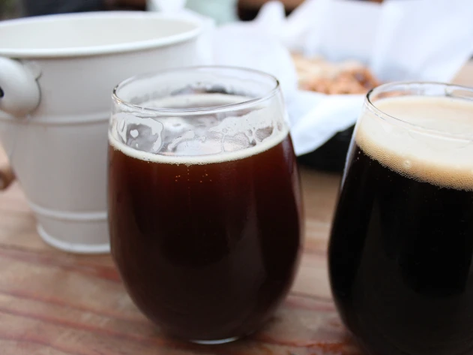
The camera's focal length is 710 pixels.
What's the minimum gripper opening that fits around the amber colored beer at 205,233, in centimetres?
I'd say 8.3 centimetres.
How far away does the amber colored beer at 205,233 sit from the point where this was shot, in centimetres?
Maybe 30.0 centimetres.
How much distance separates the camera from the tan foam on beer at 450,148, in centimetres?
It's roughly 27.5 centimetres from the lens.
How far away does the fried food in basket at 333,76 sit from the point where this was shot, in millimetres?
Around 590 millimetres.
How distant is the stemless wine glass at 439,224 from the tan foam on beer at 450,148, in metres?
0.030 metres
